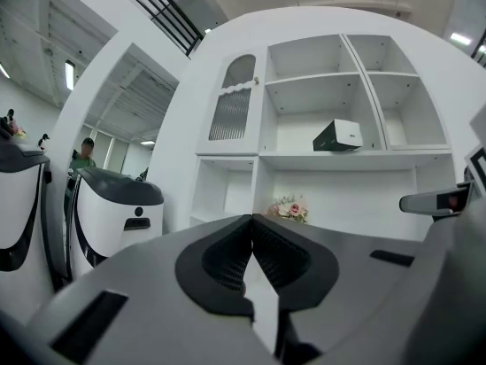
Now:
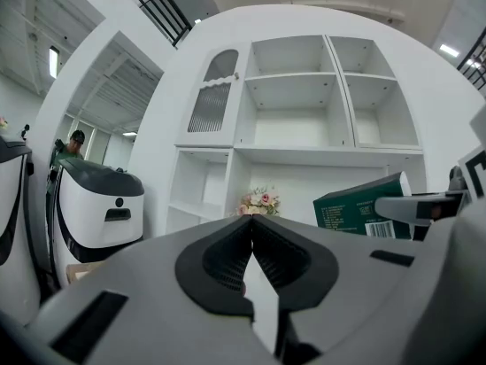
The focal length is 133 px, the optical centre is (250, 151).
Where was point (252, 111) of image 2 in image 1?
[273, 116]
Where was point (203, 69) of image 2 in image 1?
[220, 76]
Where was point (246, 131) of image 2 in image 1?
[269, 137]
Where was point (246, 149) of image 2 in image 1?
[270, 156]
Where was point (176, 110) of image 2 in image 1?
[194, 118]
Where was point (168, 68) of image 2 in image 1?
[183, 78]
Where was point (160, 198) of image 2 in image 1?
[181, 207]
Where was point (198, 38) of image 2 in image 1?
[213, 46]
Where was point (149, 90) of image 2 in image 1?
[165, 100]
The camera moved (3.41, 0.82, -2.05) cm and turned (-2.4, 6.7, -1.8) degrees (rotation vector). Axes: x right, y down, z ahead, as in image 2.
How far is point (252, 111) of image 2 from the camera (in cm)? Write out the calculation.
In image 1: (273, 116)
Lens distortion: small
With the camera's turn undone = (273, 116) rotated by (2.4, -6.7, 1.8) degrees = (259, 111)
Disparity in x = 259 - 252 = 7 px, too small to triangulate
Depth ≈ 67.0 cm
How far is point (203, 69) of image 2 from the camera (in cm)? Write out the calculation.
In image 1: (220, 76)
Lens distortion: too large to triangulate
Depth ≈ 66.3 cm
